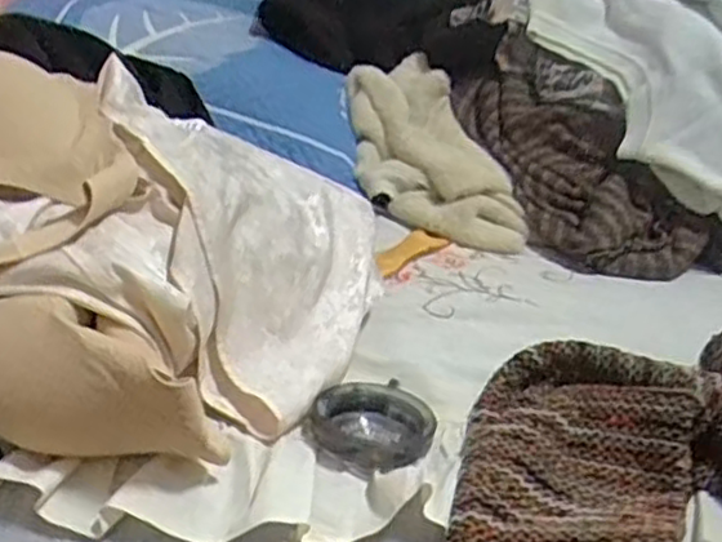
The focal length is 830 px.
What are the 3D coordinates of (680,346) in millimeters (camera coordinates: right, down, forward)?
(276, 65, 712)

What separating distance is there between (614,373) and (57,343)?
0.336 meters

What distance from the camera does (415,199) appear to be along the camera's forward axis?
32.95 inches

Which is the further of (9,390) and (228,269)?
(228,269)

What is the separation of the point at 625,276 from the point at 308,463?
1.407 feet

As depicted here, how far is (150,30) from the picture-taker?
35.94 inches

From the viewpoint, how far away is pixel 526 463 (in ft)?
1.590

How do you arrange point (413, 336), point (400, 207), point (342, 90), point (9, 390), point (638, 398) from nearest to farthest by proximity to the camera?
1. point (9, 390)
2. point (638, 398)
3. point (413, 336)
4. point (400, 207)
5. point (342, 90)

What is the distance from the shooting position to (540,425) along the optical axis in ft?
1.670

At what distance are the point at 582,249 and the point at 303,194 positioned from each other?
28.7 centimetres

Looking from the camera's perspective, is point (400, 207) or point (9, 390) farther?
point (400, 207)

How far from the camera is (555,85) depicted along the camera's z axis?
39.53 inches

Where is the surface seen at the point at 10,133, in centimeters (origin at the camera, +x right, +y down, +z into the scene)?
(-23.2, -9.1, 55.9)

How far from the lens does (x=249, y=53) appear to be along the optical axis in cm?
94.0

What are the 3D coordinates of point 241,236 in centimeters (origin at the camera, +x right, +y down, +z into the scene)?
(-7.9, -2.3, 55.2)

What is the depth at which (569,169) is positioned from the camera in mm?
884

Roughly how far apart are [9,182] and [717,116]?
0.703 m

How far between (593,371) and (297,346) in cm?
19.5

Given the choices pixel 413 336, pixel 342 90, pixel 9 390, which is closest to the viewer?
pixel 9 390

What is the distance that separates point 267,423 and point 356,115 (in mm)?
527

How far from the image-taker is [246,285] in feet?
1.783

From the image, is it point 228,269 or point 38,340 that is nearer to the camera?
point 38,340

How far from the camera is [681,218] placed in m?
0.838
